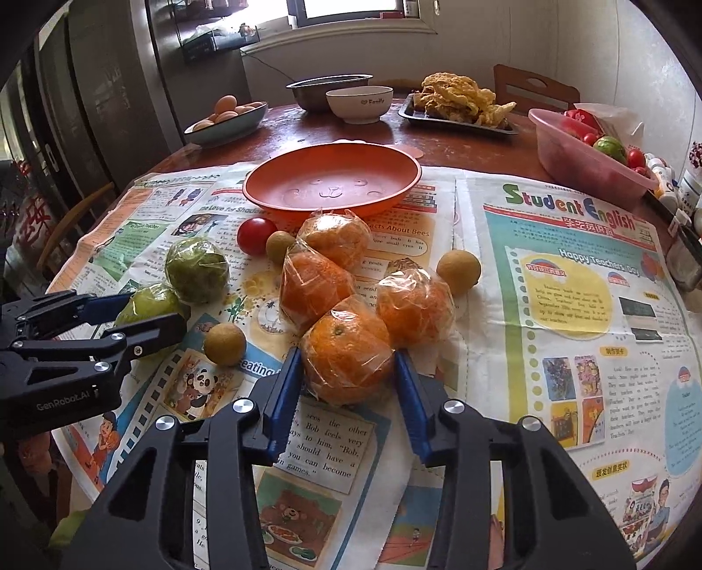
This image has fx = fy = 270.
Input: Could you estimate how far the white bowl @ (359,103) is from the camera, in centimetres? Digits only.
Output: 33.6
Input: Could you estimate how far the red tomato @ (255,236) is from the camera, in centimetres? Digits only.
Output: 17.5
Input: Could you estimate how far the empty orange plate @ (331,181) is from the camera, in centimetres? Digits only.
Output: 24.2
